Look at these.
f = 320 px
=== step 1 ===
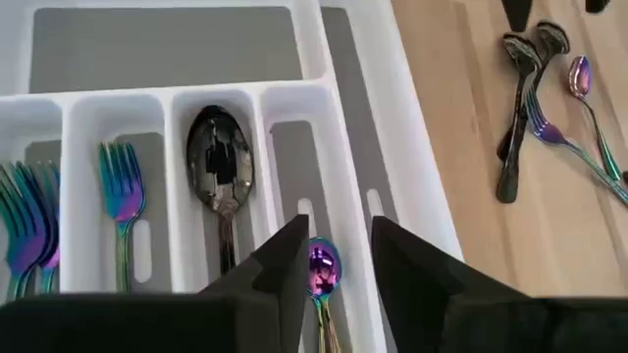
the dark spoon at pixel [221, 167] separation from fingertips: 13.4 cm
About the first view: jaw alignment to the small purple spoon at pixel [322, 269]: Left by 0.5 cm / down by 7.9 cm
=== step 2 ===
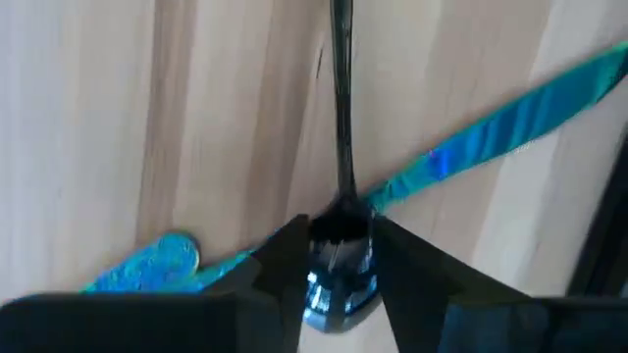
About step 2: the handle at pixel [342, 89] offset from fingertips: Left by 0.0 cm / up by 4.4 cm / forward by 2.3 cm
